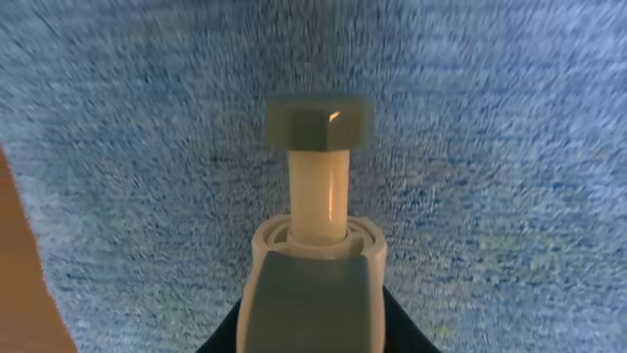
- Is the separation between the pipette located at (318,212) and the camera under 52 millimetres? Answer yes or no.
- No
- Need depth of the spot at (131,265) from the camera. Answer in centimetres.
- About 15 centimetres
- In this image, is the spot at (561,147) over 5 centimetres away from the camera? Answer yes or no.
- Yes
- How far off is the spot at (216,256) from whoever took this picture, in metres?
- About 0.14 metres
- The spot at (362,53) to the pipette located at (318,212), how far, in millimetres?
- About 53 millimetres
